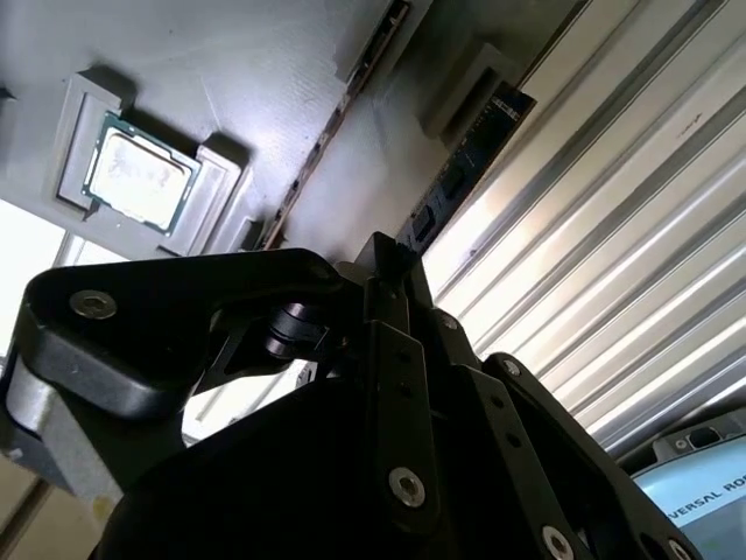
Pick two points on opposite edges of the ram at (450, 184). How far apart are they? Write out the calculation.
Physical size ≈ 5.2 cm
Edges: (407, 244), (519, 91)
Apparent size = √((519 − 407)² + (244 − 91)²) = 190 px
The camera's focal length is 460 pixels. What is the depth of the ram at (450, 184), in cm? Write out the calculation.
Depth = focal length × physical size ÷ apparent size = 460 × 5.2 ÷ 190 = 12.6 cm
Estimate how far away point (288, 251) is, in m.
0.11
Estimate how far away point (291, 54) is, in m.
0.17
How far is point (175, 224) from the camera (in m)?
0.19
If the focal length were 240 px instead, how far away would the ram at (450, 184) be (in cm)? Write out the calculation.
Depth = focal length × physical size ÷ apparent size = 240 × 5.2 ÷ 190 = 6.6 cm
